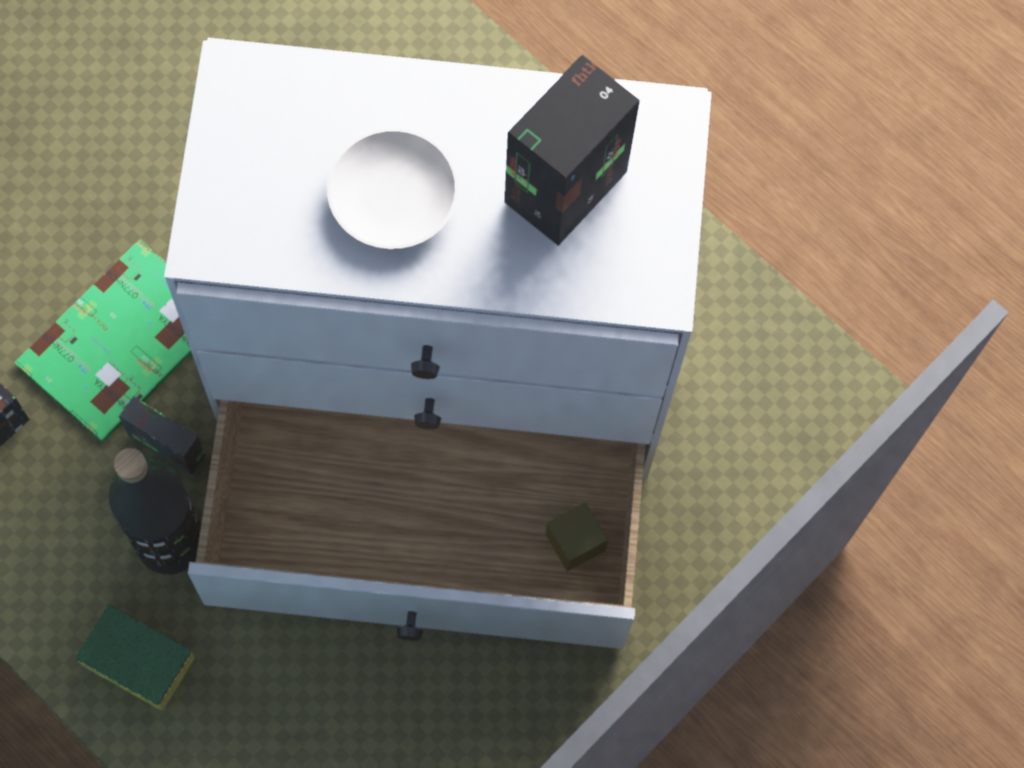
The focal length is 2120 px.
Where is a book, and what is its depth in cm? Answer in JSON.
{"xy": [111, 343], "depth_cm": 239.3}
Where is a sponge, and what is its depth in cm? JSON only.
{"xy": [135, 657], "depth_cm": 225.3}
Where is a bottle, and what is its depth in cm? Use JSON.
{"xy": [154, 512], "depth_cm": 212.7}
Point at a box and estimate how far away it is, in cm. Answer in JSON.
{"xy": [570, 149], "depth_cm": 180.2}
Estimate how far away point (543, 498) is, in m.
2.35
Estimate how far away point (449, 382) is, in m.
2.08
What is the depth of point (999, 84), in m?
3.26
